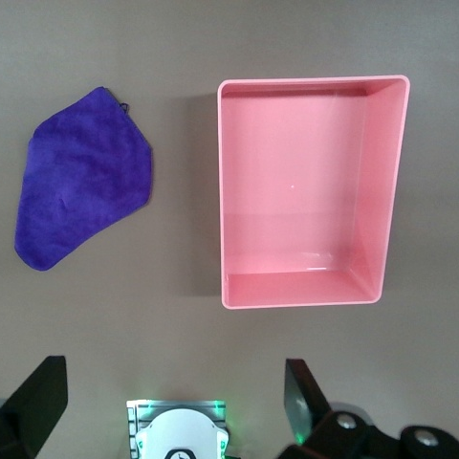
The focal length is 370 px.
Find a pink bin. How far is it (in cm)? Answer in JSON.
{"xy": [387, 191], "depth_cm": 51.3}
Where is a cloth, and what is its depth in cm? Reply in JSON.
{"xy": [82, 191], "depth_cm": 58.5}
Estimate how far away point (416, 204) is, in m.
0.61
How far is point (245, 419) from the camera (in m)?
0.76
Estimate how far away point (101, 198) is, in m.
0.59
